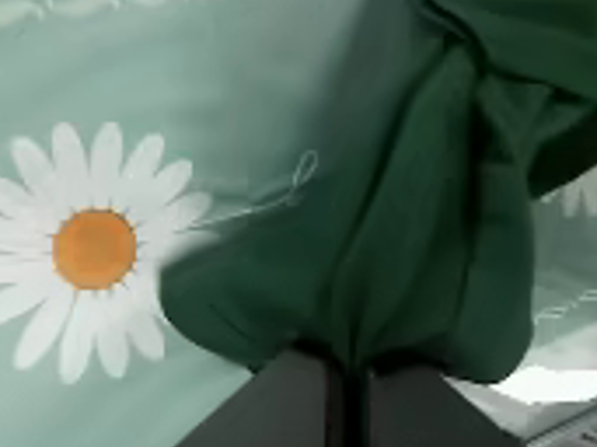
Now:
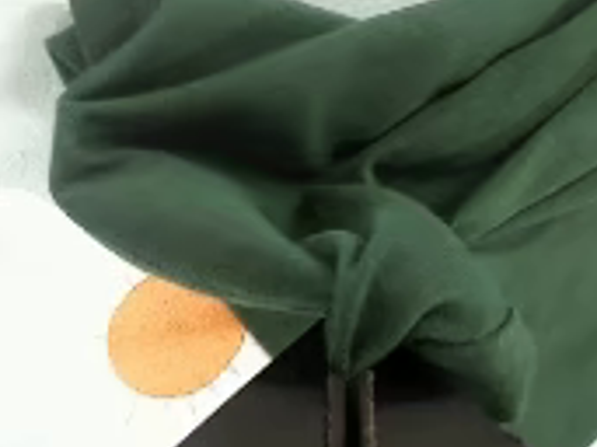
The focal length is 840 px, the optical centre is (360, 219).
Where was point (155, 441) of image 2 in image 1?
[90, 318]
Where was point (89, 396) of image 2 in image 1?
[45, 291]
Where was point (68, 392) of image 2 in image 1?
[32, 289]
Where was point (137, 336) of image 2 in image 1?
[67, 255]
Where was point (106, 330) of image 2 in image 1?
[48, 252]
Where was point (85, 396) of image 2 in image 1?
[43, 291]
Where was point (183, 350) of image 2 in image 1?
[95, 262]
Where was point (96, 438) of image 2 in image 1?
[53, 316]
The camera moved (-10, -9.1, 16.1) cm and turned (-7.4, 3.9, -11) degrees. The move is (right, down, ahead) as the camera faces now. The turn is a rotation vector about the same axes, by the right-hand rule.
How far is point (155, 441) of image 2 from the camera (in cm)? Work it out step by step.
In image 1: (90, 318)
Lens distortion: small
Without the rotation = (90, 318) rotated by (7.4, -3.9, 11) degrees = (23, 151)
Parallax in y = 151 - 441 = -290 px
Pixels from centre = 151 - 219 = -68 px
Depth = (focal length * move down - pixels from centre * move ahead) / parallax = (840 * (-9.1) - (-68) * 16.1) / (-290) = (-7644 - (-1094.8)) / (-290) = -6549.2 / (-290) = 22.6 cm
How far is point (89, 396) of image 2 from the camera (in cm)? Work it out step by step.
In image 1: (45, 291)
Lens distortion: small
Without the rotation = (45, 291) rotated by (7.4, -3.9, 11) degrees = (-20, 115)
Parallax in y = 115 - 396 = -281 px
Pixels from centre = 115 - 219 = -104 px
Depth = (focal length * move down - pixels from centre * move ahead) / parallax = (840 * (-9.1) - (-104) * 16.1) / (-281) = (-7644 - (-1674.4)) / (-281) = -5969.6 / (-281) = 21.2 cm
